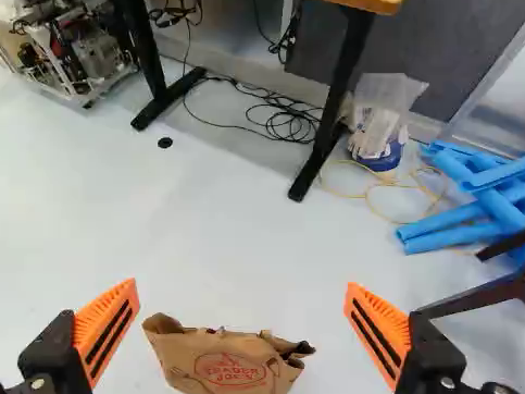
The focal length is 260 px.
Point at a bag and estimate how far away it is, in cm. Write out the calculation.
Location: (229, 371)
Edge pixels: (154, 352), (299, 376)
Size in the image = sqrt((299 - 154)^2 + (376 - 352)^2) = 147 px
True size ≈ 31.7 cm
Depth = focal length * true size / size in the image = 260 * 31.7 / 147 = 56.1 cm
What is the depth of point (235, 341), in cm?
53.8
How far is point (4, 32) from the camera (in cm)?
125.5
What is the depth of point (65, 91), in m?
1.343
